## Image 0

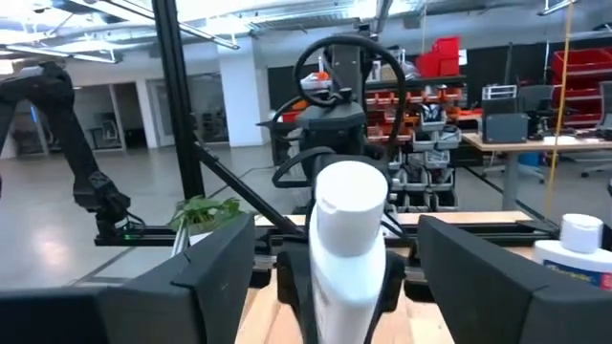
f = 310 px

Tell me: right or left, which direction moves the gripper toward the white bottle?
right
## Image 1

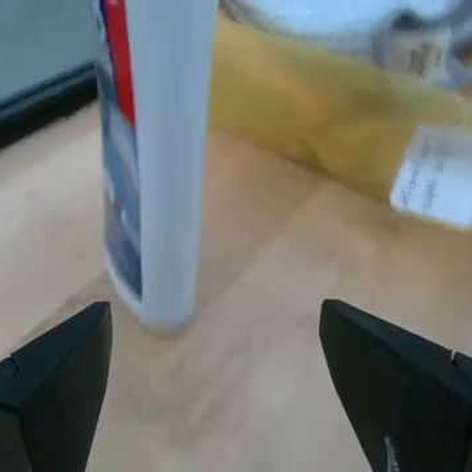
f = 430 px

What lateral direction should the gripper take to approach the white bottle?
left
